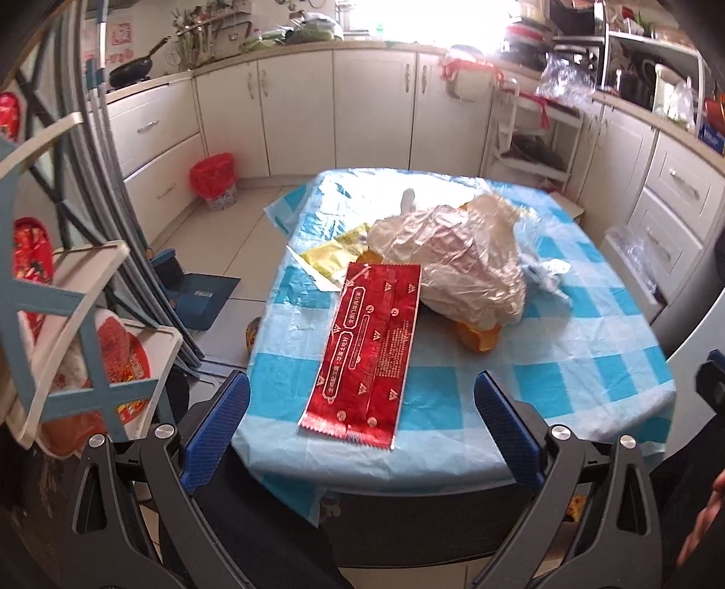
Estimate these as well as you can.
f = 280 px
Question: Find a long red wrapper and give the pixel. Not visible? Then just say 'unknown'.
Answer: (x=367, y=349)

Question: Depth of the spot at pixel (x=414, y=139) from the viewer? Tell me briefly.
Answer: 116.7 cm.

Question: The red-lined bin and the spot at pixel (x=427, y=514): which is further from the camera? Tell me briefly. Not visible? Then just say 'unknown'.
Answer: the red-lined bin

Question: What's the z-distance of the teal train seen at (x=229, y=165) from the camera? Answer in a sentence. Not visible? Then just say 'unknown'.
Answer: unknown

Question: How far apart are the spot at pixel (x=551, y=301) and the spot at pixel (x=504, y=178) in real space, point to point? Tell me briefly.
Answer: About 102.0 cm, straight-line.

